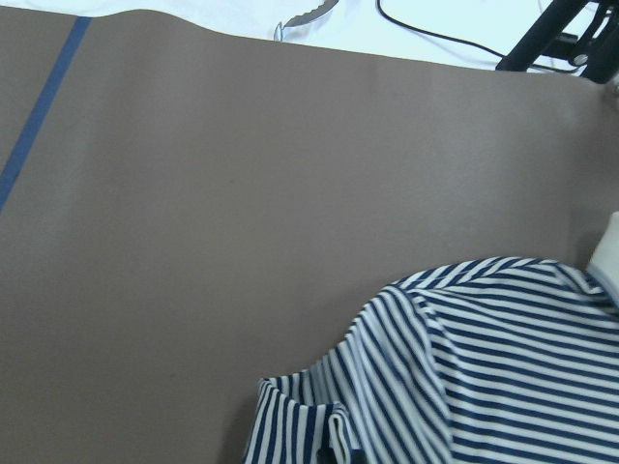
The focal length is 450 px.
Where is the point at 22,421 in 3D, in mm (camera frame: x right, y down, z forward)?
(-125, 82, 195)

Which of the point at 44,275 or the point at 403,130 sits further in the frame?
the point at 403,130

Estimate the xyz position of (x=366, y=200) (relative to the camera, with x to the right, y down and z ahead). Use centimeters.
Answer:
(3.2, -2.0, 26.0)

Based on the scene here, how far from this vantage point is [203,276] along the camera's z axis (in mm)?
231

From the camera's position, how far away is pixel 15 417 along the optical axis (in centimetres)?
19.5

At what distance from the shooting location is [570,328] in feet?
0.773

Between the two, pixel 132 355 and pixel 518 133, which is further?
pixel 518 133

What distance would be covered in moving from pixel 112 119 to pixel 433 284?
0.209 meters

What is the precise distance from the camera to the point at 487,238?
256 mm

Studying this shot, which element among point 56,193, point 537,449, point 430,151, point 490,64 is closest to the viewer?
point 537,449

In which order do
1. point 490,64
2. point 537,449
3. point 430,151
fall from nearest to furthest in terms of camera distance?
point 537,449 → point 430,151 → point 490,64

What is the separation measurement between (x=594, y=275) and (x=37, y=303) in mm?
286

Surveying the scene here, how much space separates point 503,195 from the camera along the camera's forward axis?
0.270 metres

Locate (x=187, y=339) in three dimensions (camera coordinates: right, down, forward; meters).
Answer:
(-0.059, 0.051, 0.216)

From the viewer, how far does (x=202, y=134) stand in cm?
27.0

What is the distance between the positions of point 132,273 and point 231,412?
0.085m

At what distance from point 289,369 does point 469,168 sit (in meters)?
0.163

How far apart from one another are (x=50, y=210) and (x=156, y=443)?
0.134 metres

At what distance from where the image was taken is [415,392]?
0.205m

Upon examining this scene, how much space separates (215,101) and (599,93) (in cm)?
26.4

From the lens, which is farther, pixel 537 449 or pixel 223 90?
pixel 223 90

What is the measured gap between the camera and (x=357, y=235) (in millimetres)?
250

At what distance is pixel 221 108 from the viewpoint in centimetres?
28.0
